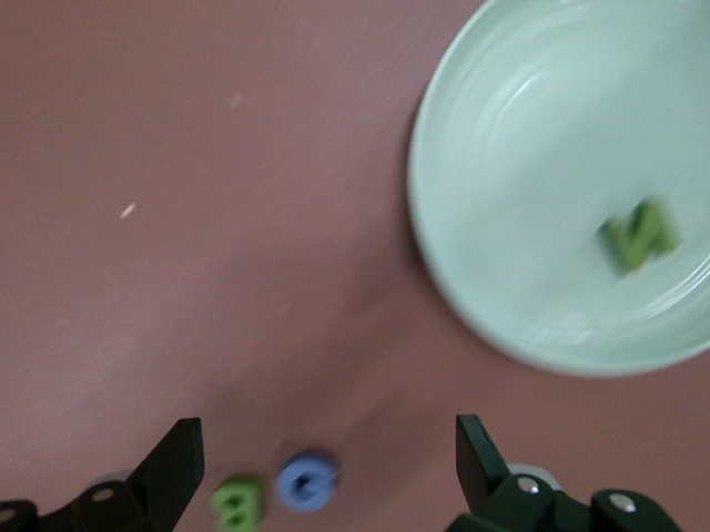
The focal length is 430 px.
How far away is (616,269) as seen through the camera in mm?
226

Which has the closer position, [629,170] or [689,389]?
[629,170]

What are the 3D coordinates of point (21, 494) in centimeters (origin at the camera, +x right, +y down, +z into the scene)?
(-19.8, 13.4, 25.2)

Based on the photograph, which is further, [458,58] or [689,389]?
[689,389]

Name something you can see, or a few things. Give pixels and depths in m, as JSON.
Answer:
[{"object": "green letter", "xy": [640, 235], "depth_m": 0.220}]

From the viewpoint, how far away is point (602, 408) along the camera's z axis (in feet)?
0.797

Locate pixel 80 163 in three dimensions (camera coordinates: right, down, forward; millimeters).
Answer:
(-145, -55, 222)

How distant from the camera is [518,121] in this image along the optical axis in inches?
8.48

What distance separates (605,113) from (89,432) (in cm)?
33.1

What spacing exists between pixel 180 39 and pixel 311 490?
25.2cm

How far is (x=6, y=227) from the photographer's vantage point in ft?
0.745

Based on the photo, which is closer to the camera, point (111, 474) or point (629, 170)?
point (629, 170)

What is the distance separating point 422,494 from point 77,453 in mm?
203

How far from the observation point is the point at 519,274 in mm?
226

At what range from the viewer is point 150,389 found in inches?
9.51

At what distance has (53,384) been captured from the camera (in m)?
0.241

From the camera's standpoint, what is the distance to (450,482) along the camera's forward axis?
25.0cm

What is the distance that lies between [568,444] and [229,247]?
0.223m
